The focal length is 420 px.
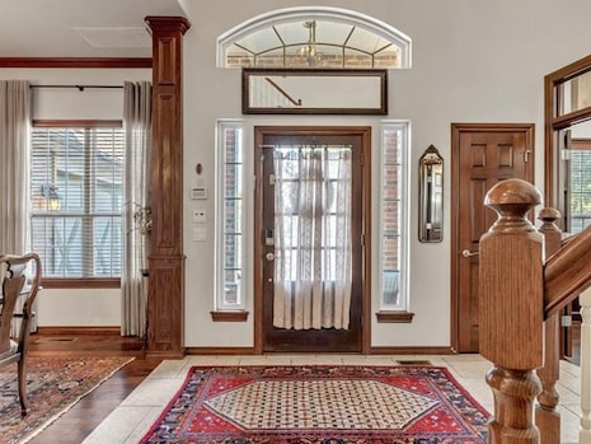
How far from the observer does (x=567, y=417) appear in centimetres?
261

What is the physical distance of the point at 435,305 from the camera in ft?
13.1

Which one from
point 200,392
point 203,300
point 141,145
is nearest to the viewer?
point 200,392

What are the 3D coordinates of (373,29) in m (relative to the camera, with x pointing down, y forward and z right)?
(-1.90, 4.16, 0.77)

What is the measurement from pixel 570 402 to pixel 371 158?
2511 millimetres

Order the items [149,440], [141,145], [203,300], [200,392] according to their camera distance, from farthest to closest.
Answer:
[141,145]
[203,300]
[200,392]
[149,440]

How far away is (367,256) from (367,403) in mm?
1493

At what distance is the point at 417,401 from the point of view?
2.87 meters

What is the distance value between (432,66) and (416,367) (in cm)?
282

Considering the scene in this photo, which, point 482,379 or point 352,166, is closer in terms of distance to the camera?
point 482,379

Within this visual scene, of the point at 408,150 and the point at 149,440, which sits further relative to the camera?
the point at 408,150

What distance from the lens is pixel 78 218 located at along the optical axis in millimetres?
4880

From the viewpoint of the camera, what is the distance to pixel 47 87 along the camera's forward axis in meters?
4.88

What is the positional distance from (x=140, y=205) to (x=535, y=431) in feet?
14.8

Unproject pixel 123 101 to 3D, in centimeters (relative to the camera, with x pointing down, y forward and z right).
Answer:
(-135, 473, -192)

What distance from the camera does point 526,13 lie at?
402 cm

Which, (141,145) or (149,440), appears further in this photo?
(141,145)

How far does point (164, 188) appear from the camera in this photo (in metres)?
3.92

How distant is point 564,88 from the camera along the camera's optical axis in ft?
12.8

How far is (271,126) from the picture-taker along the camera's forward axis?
402cm

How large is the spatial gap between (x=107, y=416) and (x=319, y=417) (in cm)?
140

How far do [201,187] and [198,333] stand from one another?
139 centimetres

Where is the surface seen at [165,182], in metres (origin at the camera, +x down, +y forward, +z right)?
(-0.37, 3.92, -1.21)
